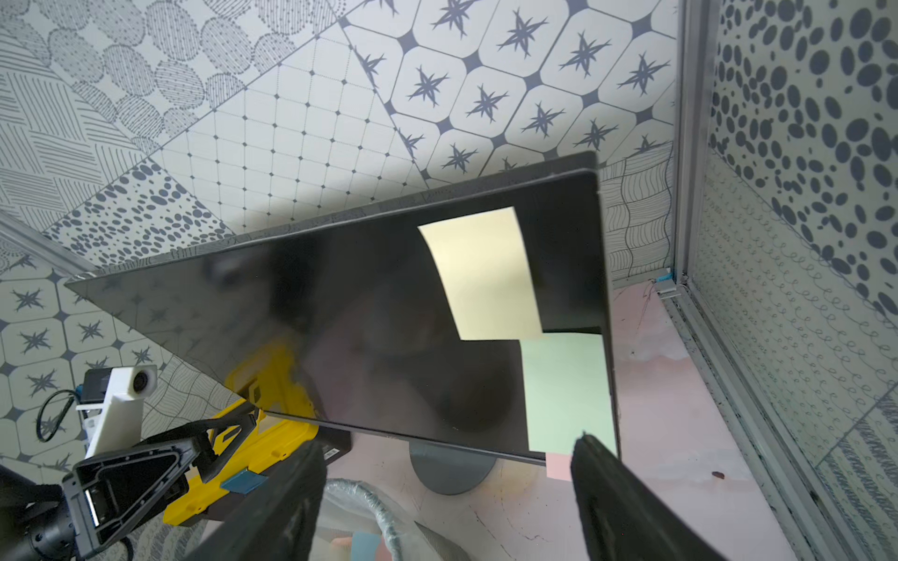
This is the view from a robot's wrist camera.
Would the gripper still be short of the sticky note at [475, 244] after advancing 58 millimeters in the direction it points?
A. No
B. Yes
B
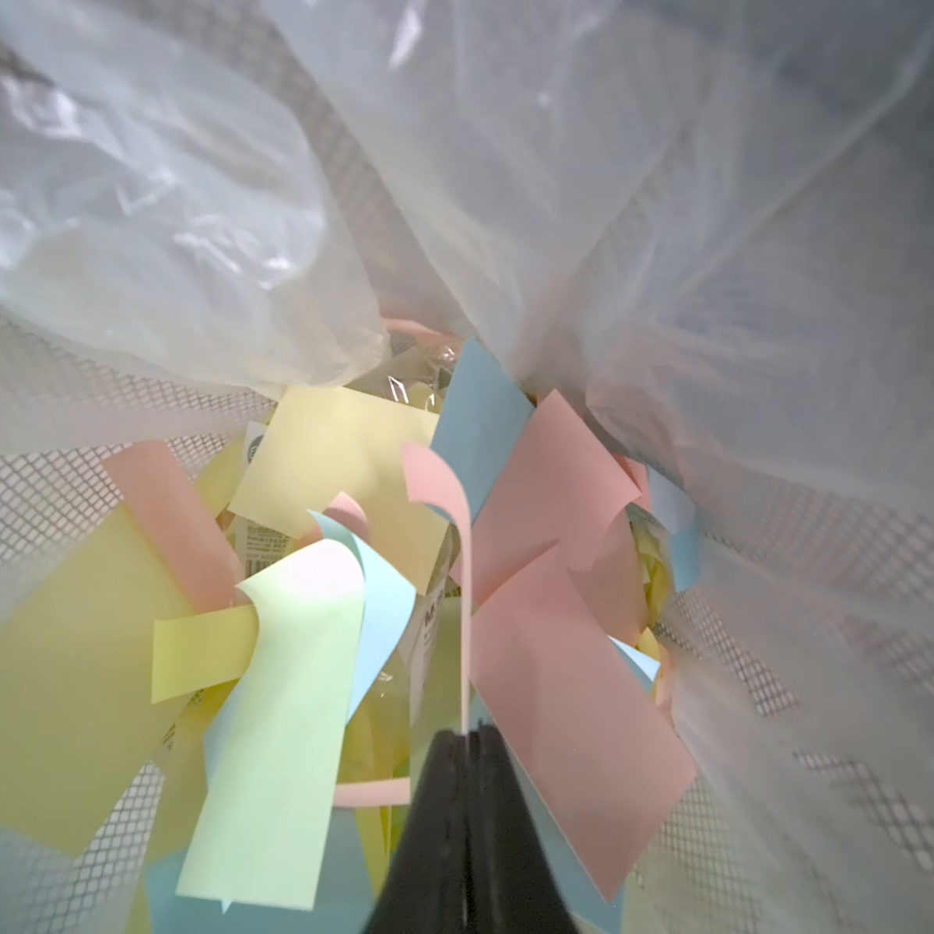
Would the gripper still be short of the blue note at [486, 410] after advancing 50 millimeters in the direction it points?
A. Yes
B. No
A
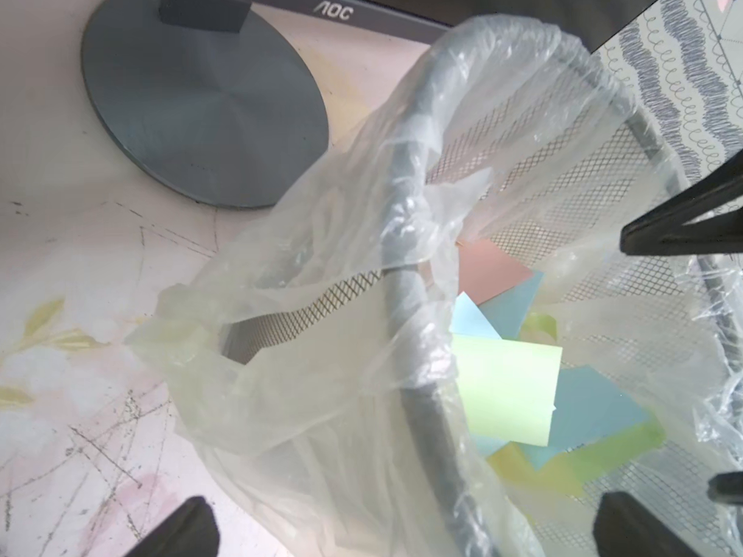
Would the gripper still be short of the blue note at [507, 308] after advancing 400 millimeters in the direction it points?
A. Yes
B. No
B
